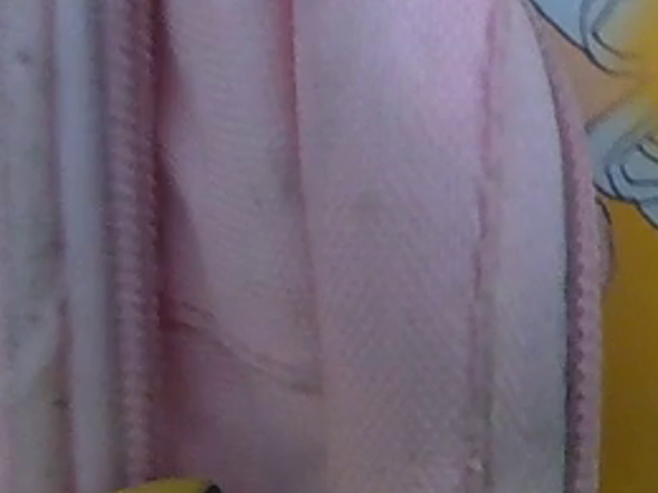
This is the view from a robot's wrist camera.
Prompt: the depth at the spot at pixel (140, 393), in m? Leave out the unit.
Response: 0.102

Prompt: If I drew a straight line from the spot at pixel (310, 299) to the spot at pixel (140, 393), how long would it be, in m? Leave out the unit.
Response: 0.020

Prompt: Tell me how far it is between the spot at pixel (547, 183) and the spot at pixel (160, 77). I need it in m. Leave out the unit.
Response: 0.040

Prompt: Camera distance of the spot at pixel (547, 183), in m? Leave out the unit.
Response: 0.084

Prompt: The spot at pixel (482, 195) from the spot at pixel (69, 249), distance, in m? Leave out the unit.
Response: 0.040

